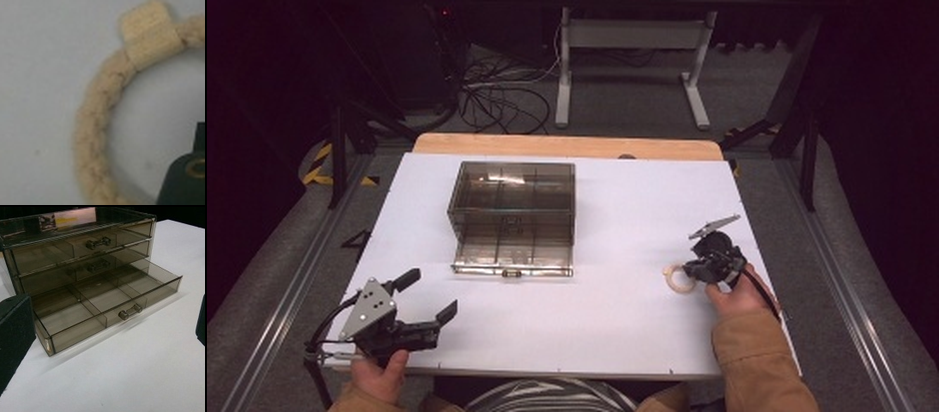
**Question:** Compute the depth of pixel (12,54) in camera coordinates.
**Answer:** about 12.8 cm

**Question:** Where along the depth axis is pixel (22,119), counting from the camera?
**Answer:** about 12.5 cm

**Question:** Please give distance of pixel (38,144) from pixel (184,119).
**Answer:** about 3.9 cm

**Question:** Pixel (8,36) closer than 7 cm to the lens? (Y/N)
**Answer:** N

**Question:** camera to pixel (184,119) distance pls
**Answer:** about 11.4 cm

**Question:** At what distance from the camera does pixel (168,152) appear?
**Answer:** about 11.4 cm

